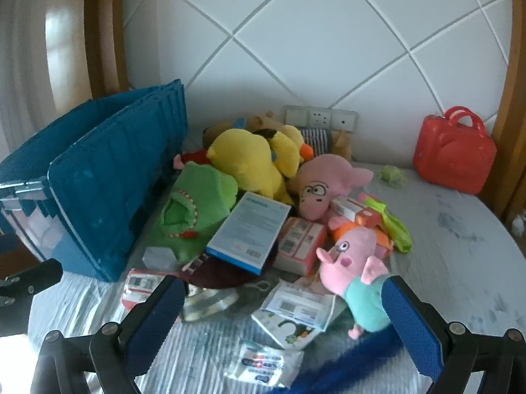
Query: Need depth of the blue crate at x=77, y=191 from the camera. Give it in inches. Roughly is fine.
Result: 10 in
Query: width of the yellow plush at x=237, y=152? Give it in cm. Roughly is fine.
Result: 10 cm
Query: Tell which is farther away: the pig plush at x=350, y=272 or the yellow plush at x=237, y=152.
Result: the yellow plush
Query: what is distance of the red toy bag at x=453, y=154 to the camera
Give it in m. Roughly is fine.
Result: 0.63 m
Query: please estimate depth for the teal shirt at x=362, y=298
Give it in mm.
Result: 349 mm
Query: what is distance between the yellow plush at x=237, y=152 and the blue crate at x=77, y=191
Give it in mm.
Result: 299 mm
